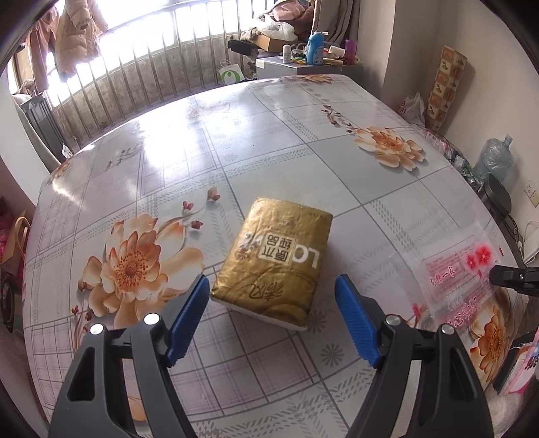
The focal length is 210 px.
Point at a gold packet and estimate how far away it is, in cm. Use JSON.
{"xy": [270, 271], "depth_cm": 10.9}
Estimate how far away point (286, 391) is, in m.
0.095
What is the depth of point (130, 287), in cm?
13.5
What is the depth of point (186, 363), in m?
0.105
